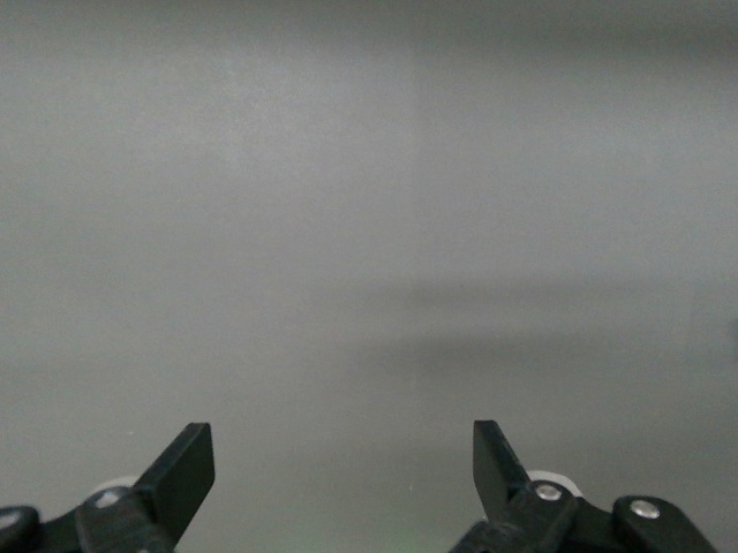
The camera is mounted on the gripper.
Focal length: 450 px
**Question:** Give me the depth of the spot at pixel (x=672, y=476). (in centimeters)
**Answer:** 63.6 cm

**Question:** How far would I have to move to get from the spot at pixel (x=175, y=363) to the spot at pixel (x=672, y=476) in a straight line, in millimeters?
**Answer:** 710 mm

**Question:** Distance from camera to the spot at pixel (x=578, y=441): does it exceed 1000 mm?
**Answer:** no

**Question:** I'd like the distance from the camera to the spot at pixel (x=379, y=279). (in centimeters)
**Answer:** 56.1 cm

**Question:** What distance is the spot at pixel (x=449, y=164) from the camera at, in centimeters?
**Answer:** 53.3 cm

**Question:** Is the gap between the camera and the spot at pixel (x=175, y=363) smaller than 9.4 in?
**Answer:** no

